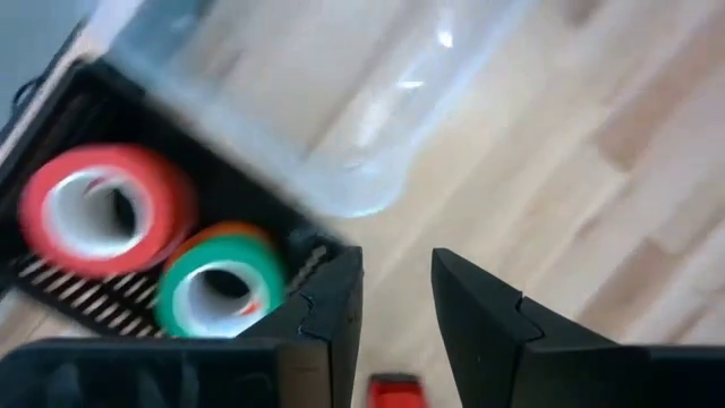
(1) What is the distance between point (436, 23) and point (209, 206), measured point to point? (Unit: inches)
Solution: About 7 inches.
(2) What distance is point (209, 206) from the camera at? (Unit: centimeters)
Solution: About 22 centimeters.
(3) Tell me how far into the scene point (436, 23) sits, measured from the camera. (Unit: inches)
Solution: About 9 inches.
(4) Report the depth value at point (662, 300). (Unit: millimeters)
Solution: About 274 millimeters.
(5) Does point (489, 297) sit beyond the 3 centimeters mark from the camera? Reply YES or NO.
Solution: YES.
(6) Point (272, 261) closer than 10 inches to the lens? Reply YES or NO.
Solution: YES.
